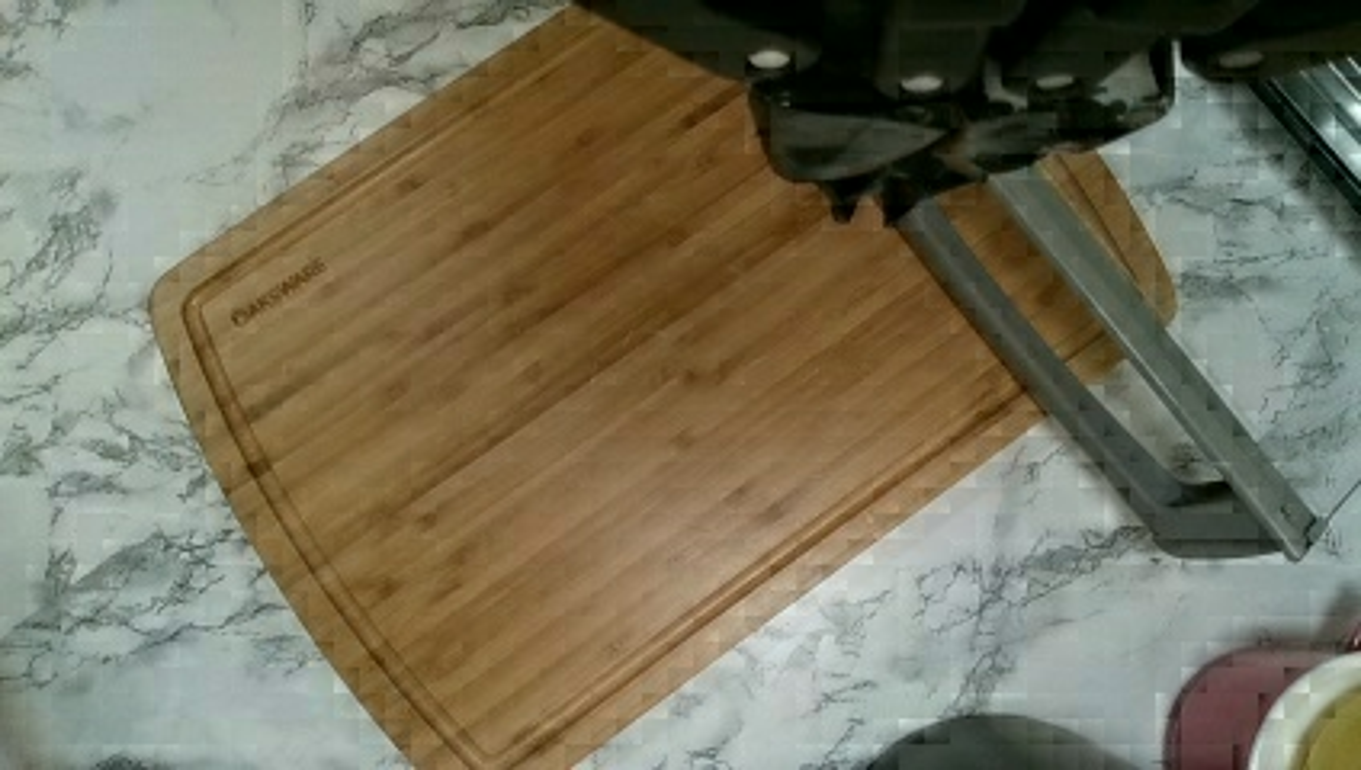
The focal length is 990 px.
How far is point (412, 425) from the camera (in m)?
0.459
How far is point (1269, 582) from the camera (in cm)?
45.5
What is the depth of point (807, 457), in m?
0.450
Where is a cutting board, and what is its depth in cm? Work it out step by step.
Position in the image: (611, 386)
Opposite edges: (381, 130), (751, 627)
Apparent size = √((751 - 381)² + (627 - 130)²) = 620 px
Real size ≈ 29.6 cm
Distance from the camera = focal length × real size / apparent size = 990 × 29.6 / 620 = 47.3 cm
